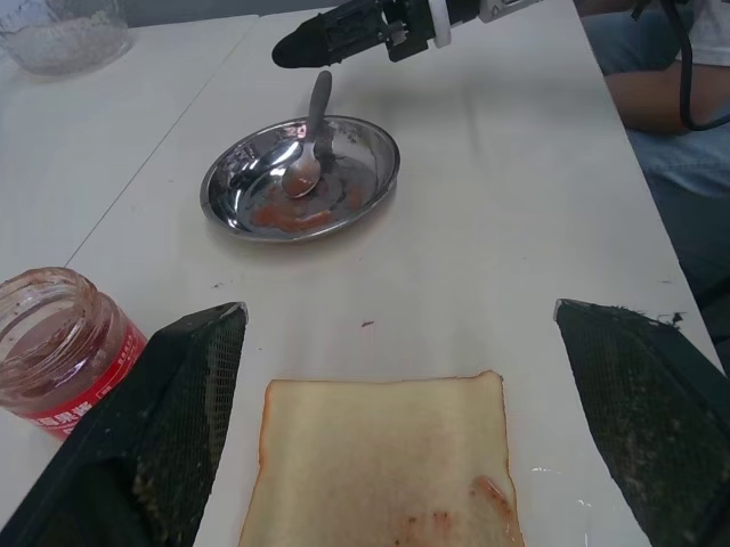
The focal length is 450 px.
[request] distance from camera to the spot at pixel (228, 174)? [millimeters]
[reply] 327 millimeters
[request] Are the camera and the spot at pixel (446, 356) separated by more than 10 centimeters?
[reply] yes
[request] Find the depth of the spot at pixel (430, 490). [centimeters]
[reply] 17.4 centimeters
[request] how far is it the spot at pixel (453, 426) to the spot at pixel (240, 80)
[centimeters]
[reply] 43.7 centimeters
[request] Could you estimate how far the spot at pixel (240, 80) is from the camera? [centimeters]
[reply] 48.3 centimeters
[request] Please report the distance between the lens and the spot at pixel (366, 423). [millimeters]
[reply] 197 millimeters
